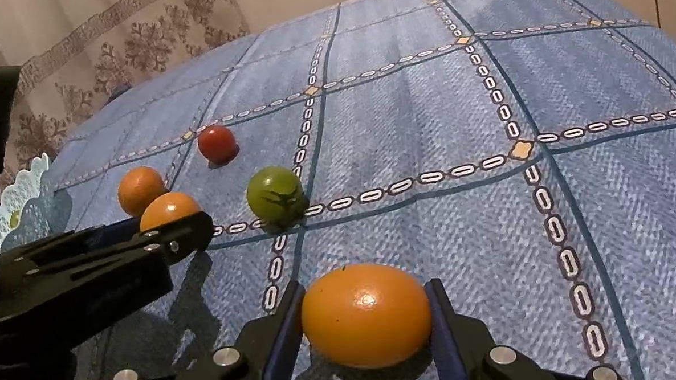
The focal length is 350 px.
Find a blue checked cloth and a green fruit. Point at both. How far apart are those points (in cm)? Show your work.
Blue checked cloth: at (502, 136), depth ≈ 17.2 cm
Green fruit: at (274, 190), depth ≈ 16.9 cm
Offset in the image plane ≈ 12.0 cm
Depth offset = 17.2 − 16.9 = 0.3 cm
Straight-line distance = √(offset in the image plane² + depth offset²) = √(12.0² + 0.3²) = 12.0 cm
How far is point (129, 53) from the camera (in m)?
0.617
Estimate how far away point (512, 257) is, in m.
0.128
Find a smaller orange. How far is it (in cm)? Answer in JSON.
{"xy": [172, 205], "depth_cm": 18.0}
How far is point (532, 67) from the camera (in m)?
0.201
